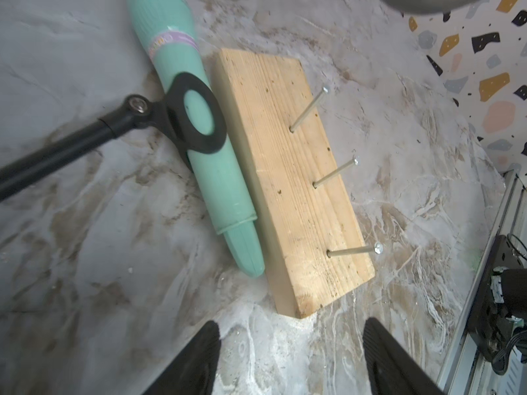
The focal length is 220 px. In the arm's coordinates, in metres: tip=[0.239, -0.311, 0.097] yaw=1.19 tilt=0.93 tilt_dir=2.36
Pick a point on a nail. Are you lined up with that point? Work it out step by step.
Nail: at (300, 119)
Spot straight below the gripper: (239, 315)
Error right in the picture ≈ 0.026 m
Error up in the picture ≈ 0.140 m
Picture right, in the arm's axes = (cos(yaw), sin(yaw)) = (cos(1.19), sin(1.19)) = (0.372, 0.928)
Picture up, in the arm's axes = (-sin(yaw), cos(yaw)) = (-0.928, 0.372)
Move = error right × picture right + error up × picture up = 0.026 × (0.372, 0.928) + 0.140 × (-0.928, 0.372) = (-0.120, 0.076) m
Target = tip + move = (0.239, -0.311) + (-0.120, 0.076) = (0.119, -0.235) m
Length of the move = √((-0.120)² + 0.076²) = 0.142 m
Lined up (within 0.02 m)? 0.142 ≥ 0.02, so no
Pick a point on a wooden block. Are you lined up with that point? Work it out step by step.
Wooden block: at (306, 223)
Spot straight below the gripper: (239, 315)
Error right in the picture ≈ 0.038 m
Error up in the picture ≈ 0.061 m
Picture right, in the arm's axes = (cos(yaw), sin(yaw)) = (cos(1.19), sin(1.19)) = (0.372, 0.928)
Picture up, in the arm's axes = (-sin(yaw), cos(yaw)) = (-0.928, 0.372)
Move = error right × picture right + error up × picture up = 0.038 × (0.372, 0.928) + 0.061 × (-0.928, 0.372) = (-0.042, 0.058) m
Target = tip + move = (0.239, -0.311) + (-0.042, 0.058) = (0.197, -0.253) m
Length of the move = √((-0.042)² + 0.058²) = 0.072 m
Lined up (within 0.02 m)? 0.072 ≥ 0.02, so no
